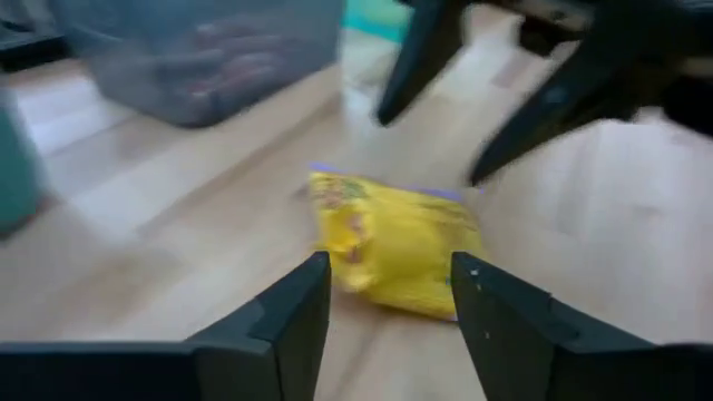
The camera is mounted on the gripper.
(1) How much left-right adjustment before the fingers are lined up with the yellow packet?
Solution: 0.3 cm to the right
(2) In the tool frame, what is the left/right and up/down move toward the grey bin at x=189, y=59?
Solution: 10.6 cm to the left, 6.3 cm up
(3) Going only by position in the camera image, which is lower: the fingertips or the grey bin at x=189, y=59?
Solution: the fingertips
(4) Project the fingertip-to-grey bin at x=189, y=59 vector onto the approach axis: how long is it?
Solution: 11.9 cm
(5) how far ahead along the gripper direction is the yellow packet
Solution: 2.7 cm
